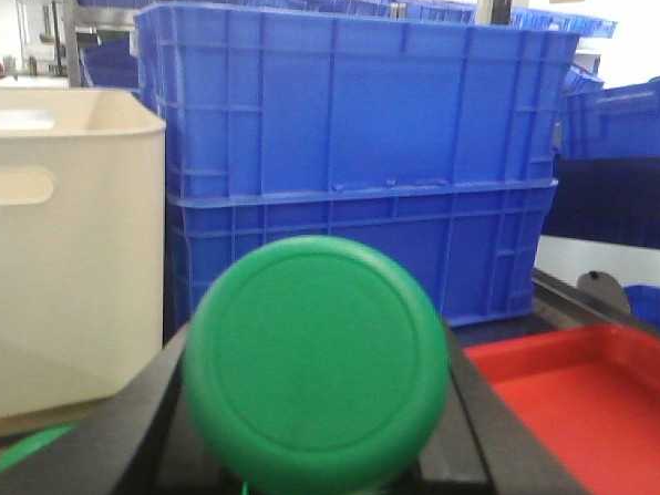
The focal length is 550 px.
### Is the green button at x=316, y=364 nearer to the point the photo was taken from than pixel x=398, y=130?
yes

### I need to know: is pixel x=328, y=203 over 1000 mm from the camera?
no

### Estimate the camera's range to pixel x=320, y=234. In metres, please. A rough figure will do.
about 0.51 m

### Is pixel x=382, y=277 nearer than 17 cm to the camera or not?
yes

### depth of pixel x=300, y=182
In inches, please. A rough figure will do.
about 19 in

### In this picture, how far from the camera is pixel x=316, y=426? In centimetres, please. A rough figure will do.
about 7 cm

